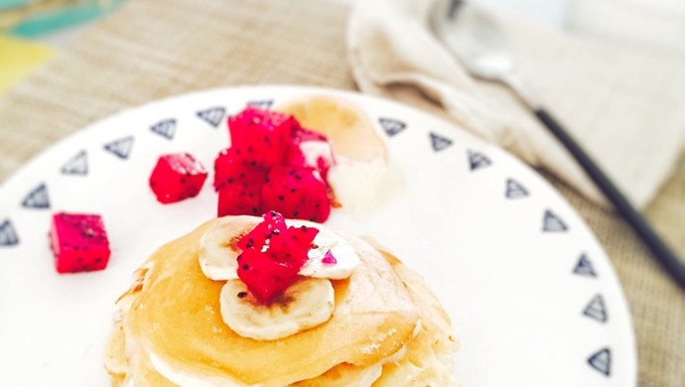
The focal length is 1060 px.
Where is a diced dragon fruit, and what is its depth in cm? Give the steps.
Location: (273, 256)
Endpoints: (251, 292), (291, 226)
Apparent size = √((291 − 251)² + (292 − 226)²) = 77 px
Physical size ≈ 2.4 cm
Depth = focal length × physical size / apparent size = 1060 × 2.4 / 77 = 33.0 cm
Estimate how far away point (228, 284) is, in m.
0.339
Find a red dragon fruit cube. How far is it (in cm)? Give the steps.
Location: (296, 193)
Endpoints: (266, 183), (330, 205)
Apparent size = √((330 − 266)² + (205 − 183)²) = 68 px
Physical size ≈ 2.5 cm
Depth = focal length × physical size / apparent size = 1060 × 2.5 / 68 = 39.0 cm
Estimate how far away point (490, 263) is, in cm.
40.8
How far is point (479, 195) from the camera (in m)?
0.434
